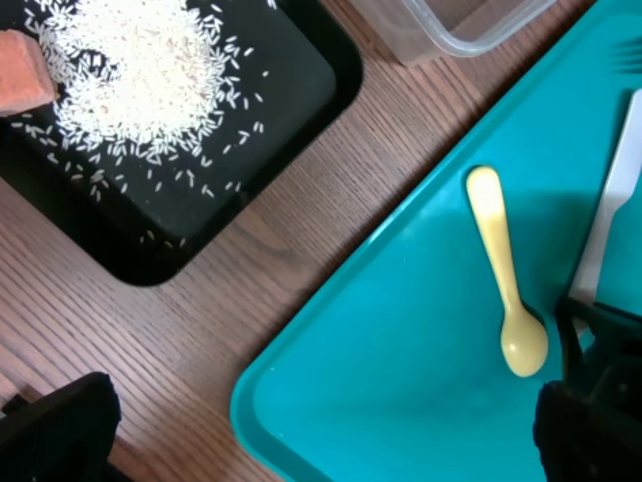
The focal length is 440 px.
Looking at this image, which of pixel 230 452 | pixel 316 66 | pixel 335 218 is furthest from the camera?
pixel 230 452

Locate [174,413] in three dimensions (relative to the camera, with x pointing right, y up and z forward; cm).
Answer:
(-10.3, -12.2, 31.3)

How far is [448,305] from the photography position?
31.1cm

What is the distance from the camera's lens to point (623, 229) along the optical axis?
31.1 cm

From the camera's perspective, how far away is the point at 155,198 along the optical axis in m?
0.280

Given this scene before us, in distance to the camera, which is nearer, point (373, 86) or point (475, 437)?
point (373, 86)

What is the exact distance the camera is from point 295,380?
0.313 m

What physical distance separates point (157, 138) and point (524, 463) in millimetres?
361

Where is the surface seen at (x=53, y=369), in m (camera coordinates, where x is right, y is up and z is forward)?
(-0.181, -0.087, 0.299)

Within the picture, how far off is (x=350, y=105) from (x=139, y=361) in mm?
221

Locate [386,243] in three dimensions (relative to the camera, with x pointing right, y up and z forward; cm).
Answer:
(4.5, -0.1, 29.8)

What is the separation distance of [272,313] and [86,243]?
124mm

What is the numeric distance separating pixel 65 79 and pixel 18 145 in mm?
49

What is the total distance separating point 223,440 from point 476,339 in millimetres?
198

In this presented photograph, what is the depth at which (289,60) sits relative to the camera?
0.271 metres

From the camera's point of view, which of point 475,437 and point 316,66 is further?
point 475,437

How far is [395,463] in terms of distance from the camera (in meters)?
0.334

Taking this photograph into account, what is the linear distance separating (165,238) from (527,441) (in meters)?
0.310

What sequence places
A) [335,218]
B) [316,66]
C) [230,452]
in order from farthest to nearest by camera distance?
1. [230,452]
2. [335,218]
3. [316,66]

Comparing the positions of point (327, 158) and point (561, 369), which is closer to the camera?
point (327, 158)

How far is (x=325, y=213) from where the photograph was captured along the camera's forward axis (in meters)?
0.294

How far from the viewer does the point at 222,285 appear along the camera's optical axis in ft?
0.977

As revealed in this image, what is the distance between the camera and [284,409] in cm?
31.7
